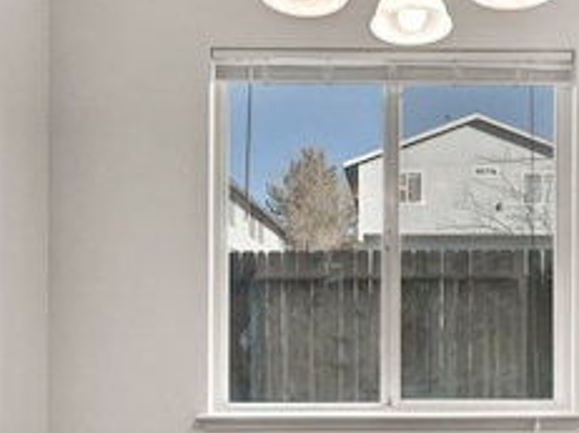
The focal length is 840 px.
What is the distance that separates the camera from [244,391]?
2.99m

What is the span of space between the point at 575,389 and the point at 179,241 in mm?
1457

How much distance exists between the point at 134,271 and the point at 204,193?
0.36 metres

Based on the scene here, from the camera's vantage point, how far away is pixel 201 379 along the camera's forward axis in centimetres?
290

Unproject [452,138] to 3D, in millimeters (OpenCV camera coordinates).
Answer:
(593, -275, 3041)

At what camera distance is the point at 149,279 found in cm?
296

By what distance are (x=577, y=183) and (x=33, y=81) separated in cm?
185

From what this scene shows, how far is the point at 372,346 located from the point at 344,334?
11 cm

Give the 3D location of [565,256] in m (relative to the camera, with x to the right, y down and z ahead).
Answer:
(0.99, 0.14, 2.92)

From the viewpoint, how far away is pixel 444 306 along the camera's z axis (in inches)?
117

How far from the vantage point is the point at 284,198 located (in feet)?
10.1

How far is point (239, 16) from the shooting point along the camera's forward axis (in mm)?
3046

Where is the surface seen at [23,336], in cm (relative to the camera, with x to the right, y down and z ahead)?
(-84, 39, 279)

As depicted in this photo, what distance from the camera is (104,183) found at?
119 inches

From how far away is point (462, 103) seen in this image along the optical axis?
3.05 m

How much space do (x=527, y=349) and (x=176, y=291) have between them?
1.25m

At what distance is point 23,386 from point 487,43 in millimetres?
1918

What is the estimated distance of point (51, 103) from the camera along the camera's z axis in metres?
3.07
